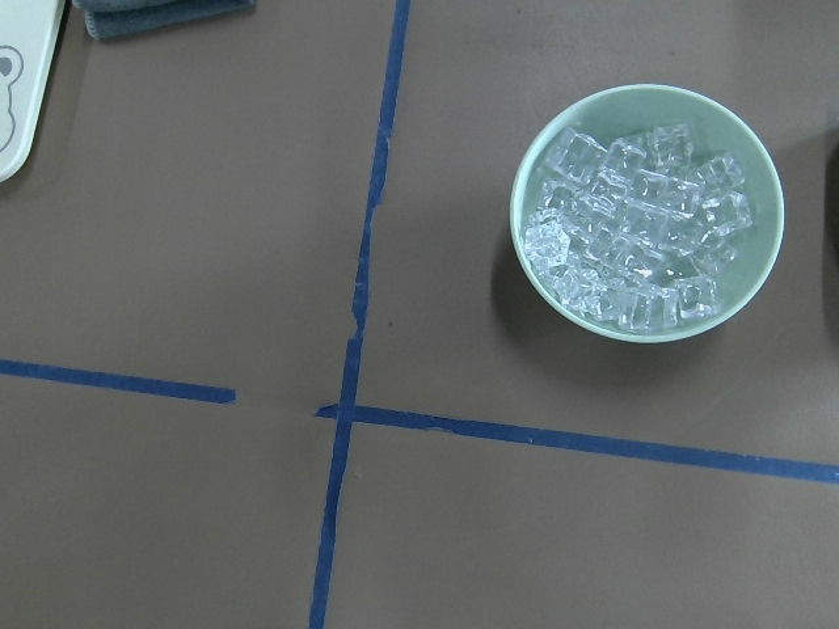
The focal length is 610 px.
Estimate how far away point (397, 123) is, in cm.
39.3
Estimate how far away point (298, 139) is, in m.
0.40
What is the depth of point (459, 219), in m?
0.38
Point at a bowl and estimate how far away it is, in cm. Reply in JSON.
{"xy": [624, 110], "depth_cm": 33.4}
